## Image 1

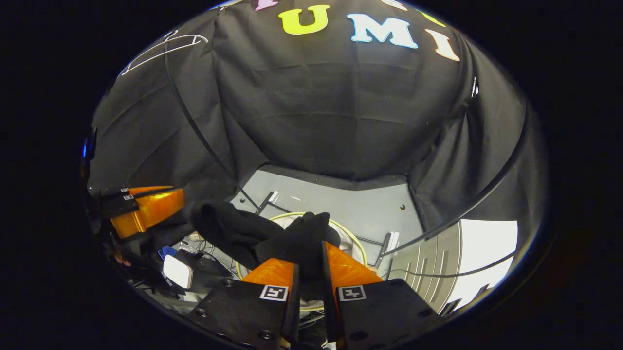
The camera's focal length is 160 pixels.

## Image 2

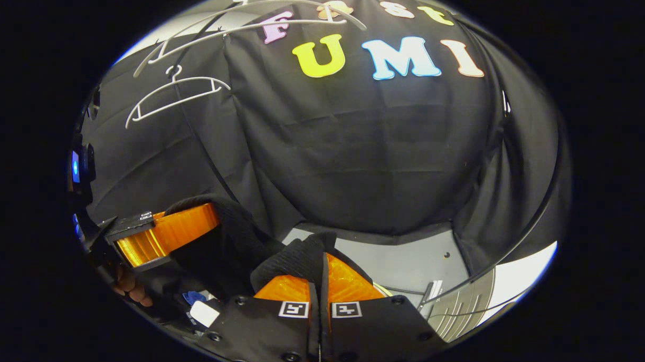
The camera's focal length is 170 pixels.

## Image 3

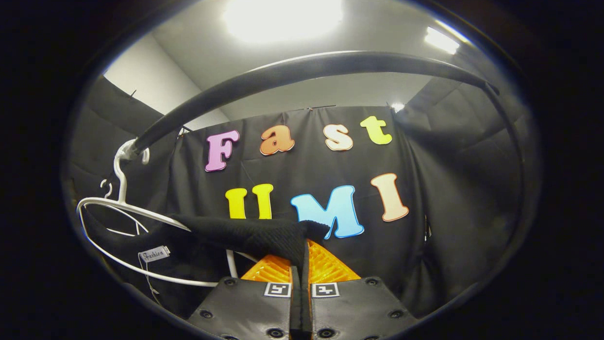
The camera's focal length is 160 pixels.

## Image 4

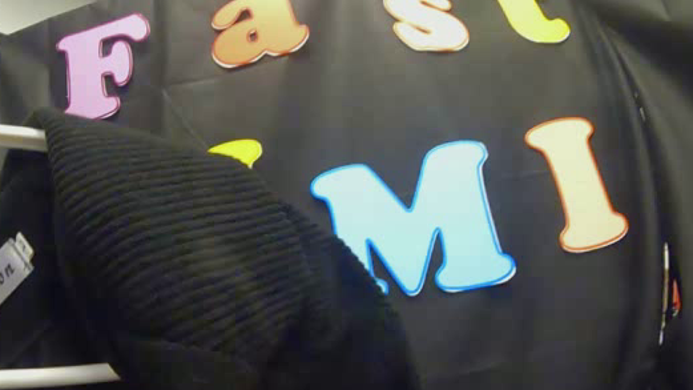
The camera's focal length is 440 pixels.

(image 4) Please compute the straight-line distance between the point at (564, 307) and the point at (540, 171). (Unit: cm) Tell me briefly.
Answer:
I'd say 27.7 cm.
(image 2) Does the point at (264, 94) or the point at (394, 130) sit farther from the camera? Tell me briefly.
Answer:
It's the point at (264, 94).
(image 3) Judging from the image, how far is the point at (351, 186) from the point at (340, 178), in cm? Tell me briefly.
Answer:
My estimate is 7.4 cm.
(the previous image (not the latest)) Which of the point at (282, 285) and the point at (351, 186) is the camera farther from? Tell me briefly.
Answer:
Probably the point at (351, 186).
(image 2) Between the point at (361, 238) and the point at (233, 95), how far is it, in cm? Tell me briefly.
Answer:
approx 127.7 cm
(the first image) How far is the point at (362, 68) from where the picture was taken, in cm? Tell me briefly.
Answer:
The camera is 48.6 cm from the point at (362, 68).
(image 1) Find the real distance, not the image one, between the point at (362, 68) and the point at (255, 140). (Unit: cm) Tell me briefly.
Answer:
Roughly 74.8 cm in a straight line.
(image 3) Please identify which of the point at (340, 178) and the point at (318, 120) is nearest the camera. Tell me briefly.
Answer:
The point at (340, 178) is in front.
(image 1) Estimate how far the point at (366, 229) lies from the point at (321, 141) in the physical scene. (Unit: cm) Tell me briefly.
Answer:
Roughly 63.7 cm in a straight line.
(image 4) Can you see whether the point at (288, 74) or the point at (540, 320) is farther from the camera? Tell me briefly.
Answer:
The point at (288, 74) is further away.
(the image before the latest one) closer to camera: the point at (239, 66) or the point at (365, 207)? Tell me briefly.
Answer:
Closer: the point at (365, 207)
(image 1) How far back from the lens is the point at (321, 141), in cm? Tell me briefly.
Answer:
Looks like 82.7 cm.
